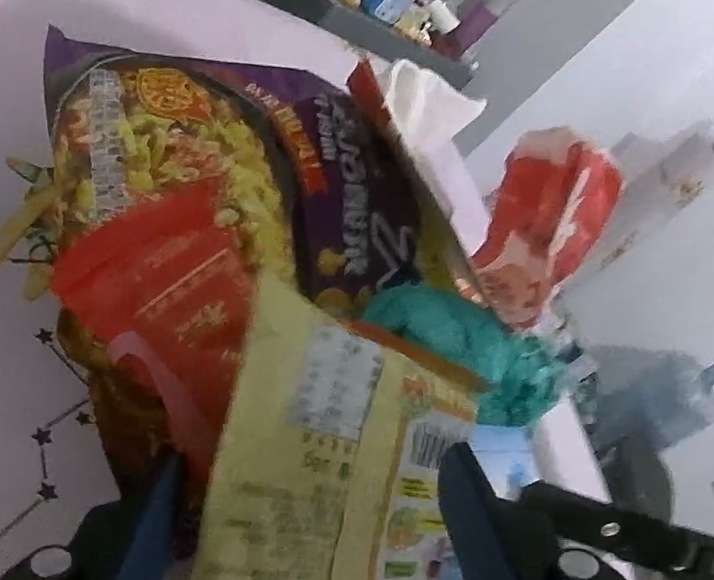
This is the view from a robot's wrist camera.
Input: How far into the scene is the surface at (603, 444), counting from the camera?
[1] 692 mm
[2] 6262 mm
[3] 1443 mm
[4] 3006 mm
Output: [3] 1443 mm
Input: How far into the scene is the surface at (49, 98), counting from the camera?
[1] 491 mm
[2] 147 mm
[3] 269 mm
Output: [2] 147 mm
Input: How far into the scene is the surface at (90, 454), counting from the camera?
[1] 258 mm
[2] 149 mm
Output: [2] 149 mm
